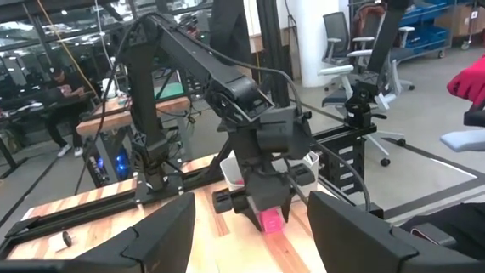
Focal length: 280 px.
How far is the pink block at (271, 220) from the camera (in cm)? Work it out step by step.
Actual span ≈ 4.1 cm
Endpoints: (261, 224), (281, 217)
Span in pixels = sqrt((281 - 261)^2 + (224 - 217)^2) = 21 px
Distance = focal length * actual span / span in pixels = 280 * 4.1 / 21 = 54.7 cm
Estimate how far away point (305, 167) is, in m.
0.52
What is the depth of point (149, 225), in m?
0.07
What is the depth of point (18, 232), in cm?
69.7
